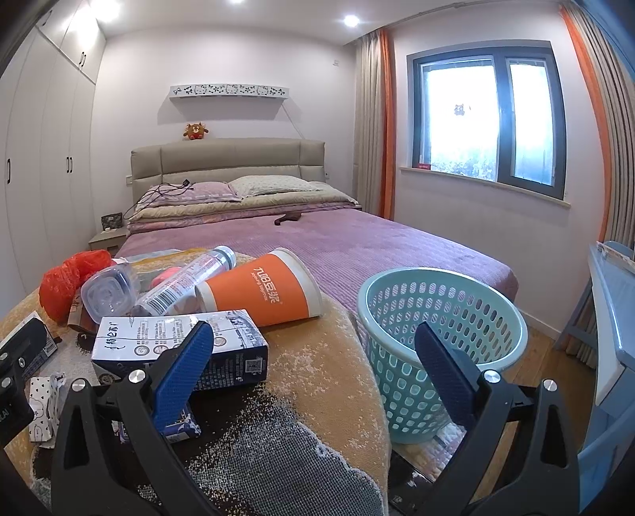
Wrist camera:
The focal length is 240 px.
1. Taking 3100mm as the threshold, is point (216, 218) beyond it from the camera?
no
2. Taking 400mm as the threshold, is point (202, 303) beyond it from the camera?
no
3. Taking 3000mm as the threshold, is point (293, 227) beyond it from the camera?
no
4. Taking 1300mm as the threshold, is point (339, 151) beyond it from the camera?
yes
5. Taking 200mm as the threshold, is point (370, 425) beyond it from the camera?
no
